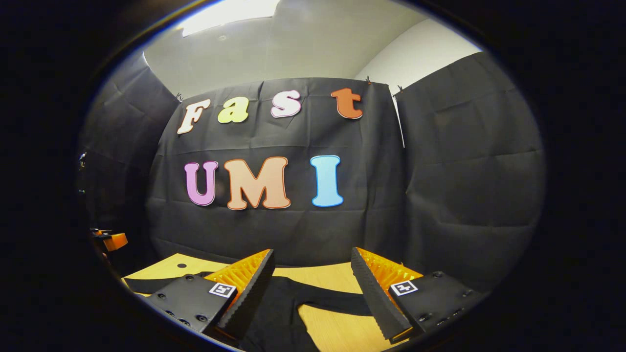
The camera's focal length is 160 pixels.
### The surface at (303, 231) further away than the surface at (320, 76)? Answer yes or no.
No

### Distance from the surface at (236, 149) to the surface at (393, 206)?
0.971 m

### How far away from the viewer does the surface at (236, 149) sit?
0.827 m

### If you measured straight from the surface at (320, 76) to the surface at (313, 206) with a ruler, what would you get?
2.984 m

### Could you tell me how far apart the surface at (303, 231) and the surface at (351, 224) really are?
0.250 m

